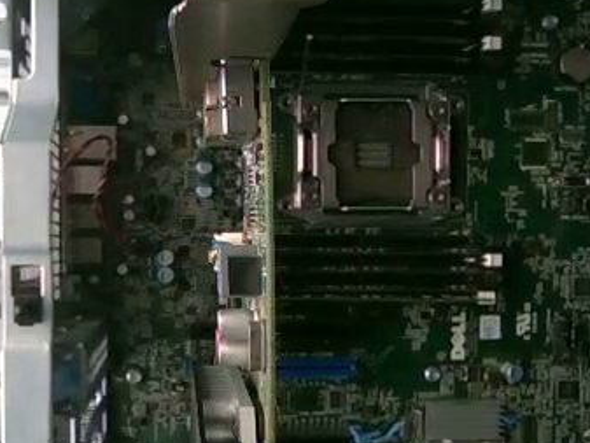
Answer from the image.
Operator: Measure the straight-line distance from the CPU socket at (368, 156) to the gpu at (245, 429). (Unit: cm) Answer in JSON.
Robot: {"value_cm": 26.9}
Operator: Measure the straight-line distance from the spot at pixel (97, 337) to the spot at pixel (27, 177). (Unit: cm) Answer in JSON.
Robot: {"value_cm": 11.2}
Operator: Measure the straight-line distance from the spot at pixel (396, 60) to the spot at pixel (485, 400). (Unit: cm) Answer in JSON.
Robot: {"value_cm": 19.4}
Operator: Measure the straight-line distance from the spot at pixel (372, 7) to the spot at pixel (154, 179). (Unit: cm) Answer in JSON.
Robot: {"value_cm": 15.0}
Operator: At what distance from the camera does the spot at pixel (97, 337) appear (cm)? Answer in JSON.
Robot: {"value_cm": 30.6}
